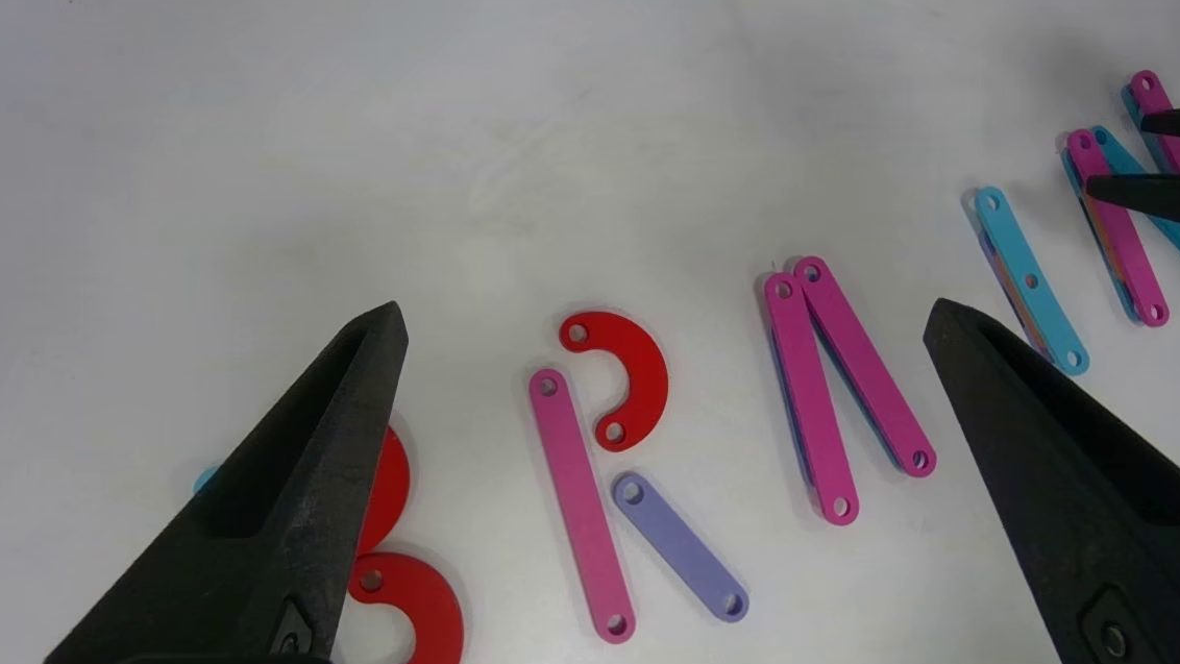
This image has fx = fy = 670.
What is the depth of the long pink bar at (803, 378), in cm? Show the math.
Physical span ≈ 13.0 cm
Edge pixels: (776, 273), (842, 524)
Apparent span = √((842 - 776)² + (524 - 273)²) = 260 px
Depth = focal length · physical span / apparent span = 670 · 13.0 / 260 = 33.5 cm
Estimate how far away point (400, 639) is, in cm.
28.6
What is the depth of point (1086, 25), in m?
0.445
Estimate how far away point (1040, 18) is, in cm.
43.7
